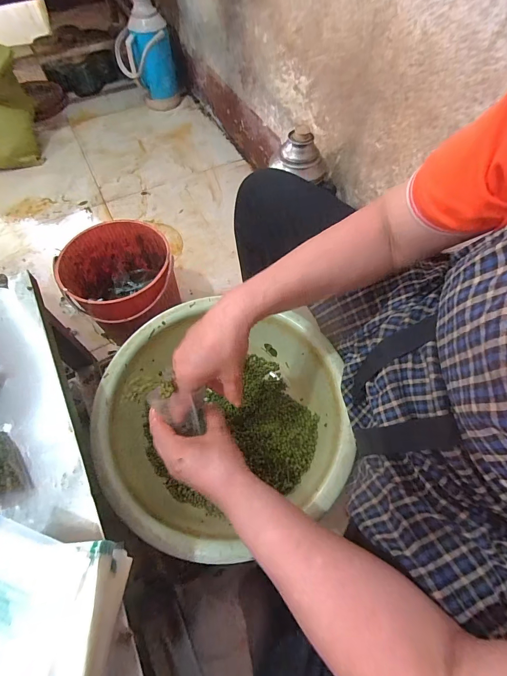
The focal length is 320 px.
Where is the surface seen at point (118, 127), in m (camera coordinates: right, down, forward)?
(-0.651, -1.010, 1.548)

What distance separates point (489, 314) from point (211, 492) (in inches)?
11.14

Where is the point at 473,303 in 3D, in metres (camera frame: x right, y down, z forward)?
(0.160, -0.025, 0.234)

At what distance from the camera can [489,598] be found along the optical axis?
0.959 feet

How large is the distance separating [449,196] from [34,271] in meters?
1.299

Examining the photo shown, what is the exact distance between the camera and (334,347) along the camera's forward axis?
519 mm

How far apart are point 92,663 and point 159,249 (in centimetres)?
84.3

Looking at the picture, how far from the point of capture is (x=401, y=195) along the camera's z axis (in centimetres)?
32.8

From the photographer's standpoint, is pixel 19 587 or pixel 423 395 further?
pixel 423 395

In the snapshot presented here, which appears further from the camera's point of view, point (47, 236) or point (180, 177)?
point (180, 177)

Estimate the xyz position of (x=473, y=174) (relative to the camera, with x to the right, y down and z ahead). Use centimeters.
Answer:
(16.0, -11.9, 23.3)

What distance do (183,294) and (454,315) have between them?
893 mm

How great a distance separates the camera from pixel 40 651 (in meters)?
0.233

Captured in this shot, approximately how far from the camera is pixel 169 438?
1.170 feet

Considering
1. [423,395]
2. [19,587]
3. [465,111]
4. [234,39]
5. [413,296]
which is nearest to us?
[19,587]

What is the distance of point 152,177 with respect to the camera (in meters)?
1.373

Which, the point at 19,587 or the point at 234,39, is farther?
the point at 234,39

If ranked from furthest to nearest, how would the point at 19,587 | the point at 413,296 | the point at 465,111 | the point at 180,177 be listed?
1. the point at 180,177
2. the point at 465,111
3. the point at 413,296
4. the point at 19,587

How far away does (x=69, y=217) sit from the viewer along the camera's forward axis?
1.239 m

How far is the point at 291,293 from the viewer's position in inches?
13.13

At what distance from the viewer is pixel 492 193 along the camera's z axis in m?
0.230

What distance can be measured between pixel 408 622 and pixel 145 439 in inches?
17.60

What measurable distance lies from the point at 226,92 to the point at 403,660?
1.741m
